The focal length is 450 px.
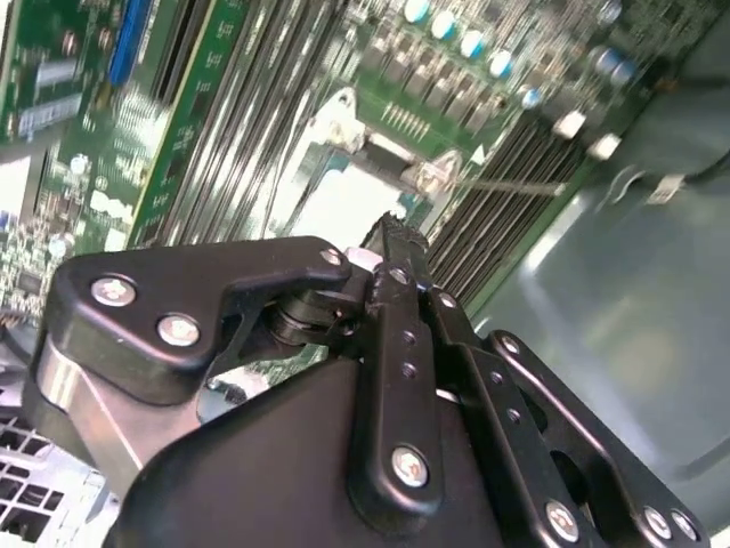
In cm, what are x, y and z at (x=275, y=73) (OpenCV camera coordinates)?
(-3.6, -8.2, 18.7)

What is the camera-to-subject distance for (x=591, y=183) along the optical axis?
0.22 meters

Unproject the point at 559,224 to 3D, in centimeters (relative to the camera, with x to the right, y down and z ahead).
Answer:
(9.9, -2.4, 22.7)

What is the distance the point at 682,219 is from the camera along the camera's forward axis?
0.17 meters

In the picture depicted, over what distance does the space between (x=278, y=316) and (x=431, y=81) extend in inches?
5.23

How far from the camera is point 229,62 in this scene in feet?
0.60

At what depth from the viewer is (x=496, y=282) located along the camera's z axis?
0.24 metres

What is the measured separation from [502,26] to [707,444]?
16.4 centimetres

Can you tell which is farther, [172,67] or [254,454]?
[172,67]

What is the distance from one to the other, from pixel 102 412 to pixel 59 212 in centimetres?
19.4

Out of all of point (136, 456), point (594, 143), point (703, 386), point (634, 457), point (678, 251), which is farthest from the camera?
point (594, 143)

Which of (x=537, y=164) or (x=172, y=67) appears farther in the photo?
(x=537, y=164)

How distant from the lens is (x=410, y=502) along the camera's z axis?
0.187 feet

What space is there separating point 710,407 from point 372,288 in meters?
0.11

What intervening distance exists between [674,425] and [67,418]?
0.16 m

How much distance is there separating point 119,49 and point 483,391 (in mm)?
181

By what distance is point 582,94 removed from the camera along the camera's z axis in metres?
0.20

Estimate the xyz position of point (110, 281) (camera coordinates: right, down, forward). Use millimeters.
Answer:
(-39, 1, 69)

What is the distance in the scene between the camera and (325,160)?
205 millimetres

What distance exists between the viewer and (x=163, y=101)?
18.8 centimetres

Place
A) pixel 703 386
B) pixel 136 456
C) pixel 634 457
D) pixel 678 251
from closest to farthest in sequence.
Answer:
pixel 136 456 < pixel 634 457 < pixel 703 386 < pixel 678 251

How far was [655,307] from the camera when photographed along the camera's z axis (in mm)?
161

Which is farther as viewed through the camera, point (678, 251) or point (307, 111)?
point (307, 111)
